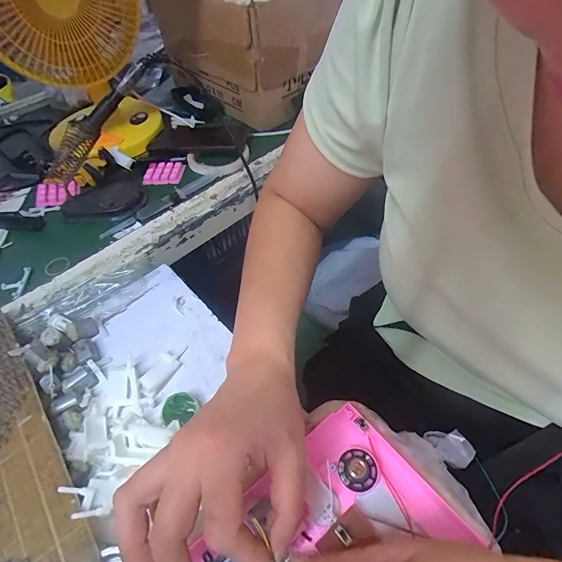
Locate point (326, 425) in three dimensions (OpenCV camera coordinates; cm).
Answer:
(3.6, 11.3, 27.9)

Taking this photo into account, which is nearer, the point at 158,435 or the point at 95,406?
the point at 158,435

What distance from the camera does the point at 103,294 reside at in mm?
418

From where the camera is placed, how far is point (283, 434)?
22.7cm

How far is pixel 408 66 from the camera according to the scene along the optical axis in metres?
0.22

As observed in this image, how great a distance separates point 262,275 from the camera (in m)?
0.33

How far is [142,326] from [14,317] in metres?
0.14

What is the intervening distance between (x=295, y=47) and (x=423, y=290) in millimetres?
474

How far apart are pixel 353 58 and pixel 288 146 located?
13.4cm

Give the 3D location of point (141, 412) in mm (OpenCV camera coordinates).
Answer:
(-133, 125, 341)

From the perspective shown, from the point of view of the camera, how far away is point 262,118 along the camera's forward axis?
0.62 m

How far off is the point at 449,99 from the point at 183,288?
324mm

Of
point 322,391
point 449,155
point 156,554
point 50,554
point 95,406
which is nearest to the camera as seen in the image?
point 156,554

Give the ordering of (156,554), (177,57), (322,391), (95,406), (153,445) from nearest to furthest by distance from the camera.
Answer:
1. (156,554)
2. (153,445)
3. (95,406)
4. (322,391)
5. (177,57)

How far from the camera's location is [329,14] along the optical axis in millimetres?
605

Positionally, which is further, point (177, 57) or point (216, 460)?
point (177, 57)

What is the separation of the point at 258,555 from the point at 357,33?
31.9 centimetres

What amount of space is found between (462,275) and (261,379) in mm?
150

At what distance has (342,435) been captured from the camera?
0.912 feet

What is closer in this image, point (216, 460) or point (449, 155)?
point (216, 460)

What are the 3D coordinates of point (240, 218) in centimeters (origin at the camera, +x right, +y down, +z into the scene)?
(-6.1, -9.4, 53.8)

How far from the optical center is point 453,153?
216mm

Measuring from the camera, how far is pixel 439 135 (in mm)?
224
